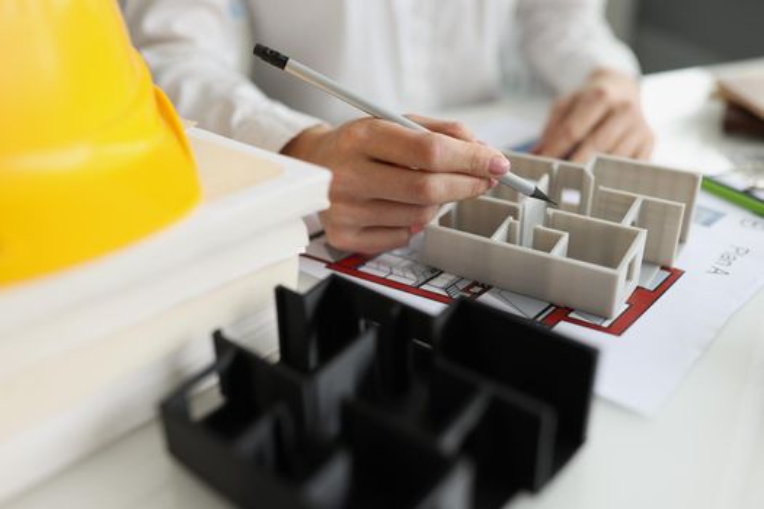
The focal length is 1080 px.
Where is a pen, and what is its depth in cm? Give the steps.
Location: (371, 108)
Edge pixels: (255, 47), (555, 204)
Apparent size = sqrt((555 - 255)**2 + (204 - 47)**2) = 339 px
Actual size ~ 16.8 cm
Depth = focal length * actual size / apparent size = 1080 * 16.8 / 339 = 53.5 cm
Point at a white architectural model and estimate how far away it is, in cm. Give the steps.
Location: (571, 234)
Edge pixels: (422, 252), (690, 214)
Apparent size = sqrt((690 - 422)**2 + (252 - 214)**2) = 271 px
Actual size ~ 13.0 cm
Depth = focal length * actual size / apparent size = 1080 * 13.0 / 271 = 51.8 cm
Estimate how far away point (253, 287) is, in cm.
44.9
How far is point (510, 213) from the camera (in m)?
0.528
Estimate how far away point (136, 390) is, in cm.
42.7
